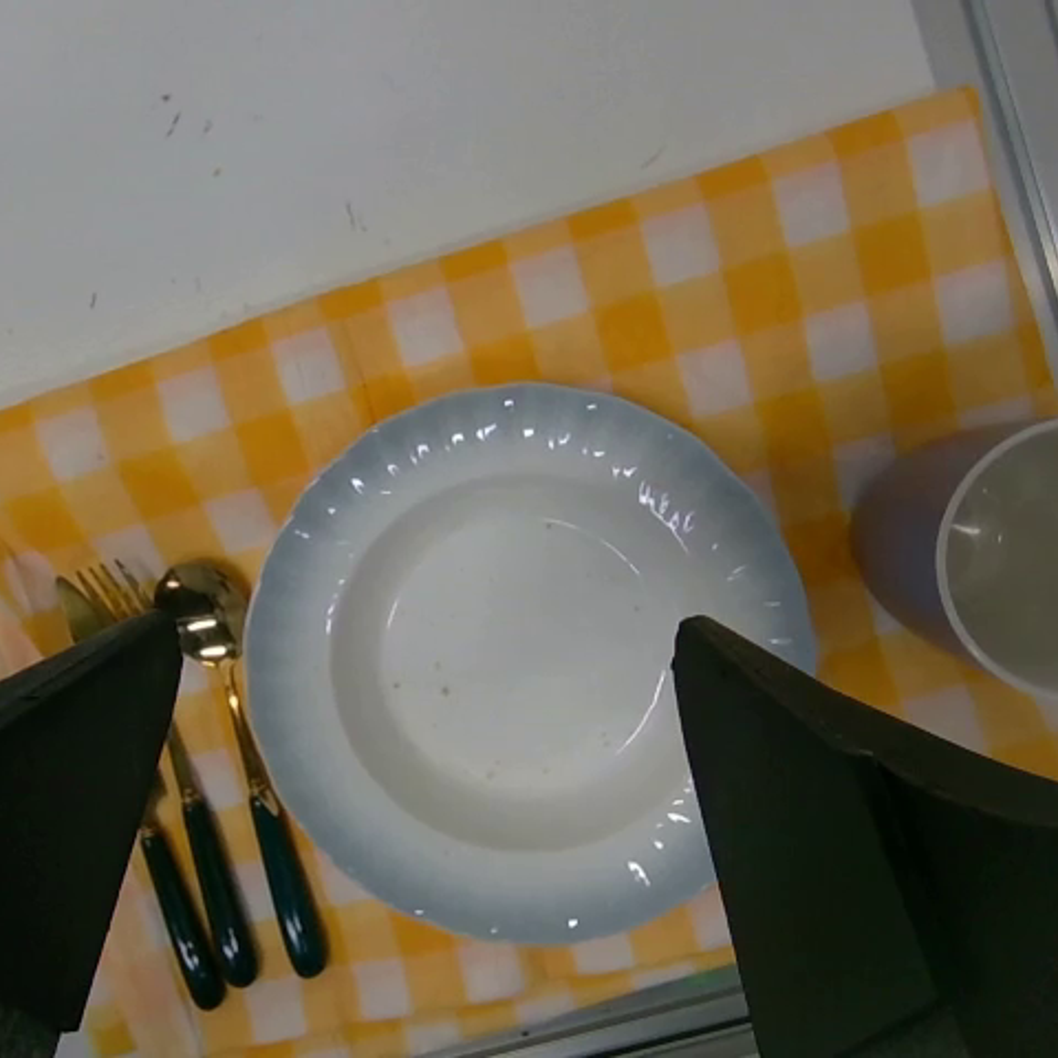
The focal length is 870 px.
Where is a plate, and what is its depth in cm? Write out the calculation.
Pixel: (477, 585)
Edges: (401, 908), (637, 405)
Apparent size = √((637 − 401)² + (908 − 405)²) = 556 px
Physical size ≈ 20.5 cm
Distance = focal length × physical size ÷ apparent size = 870 × 20.5 ÷ 556 = 32.1 cm
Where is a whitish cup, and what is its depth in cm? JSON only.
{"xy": [997, 538], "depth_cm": 32.7}
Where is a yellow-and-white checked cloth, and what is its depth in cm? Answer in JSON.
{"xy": [812, 303], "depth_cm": 32.5}
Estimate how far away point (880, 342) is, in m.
0.327
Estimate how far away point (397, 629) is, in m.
0.347
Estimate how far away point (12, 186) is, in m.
0.363
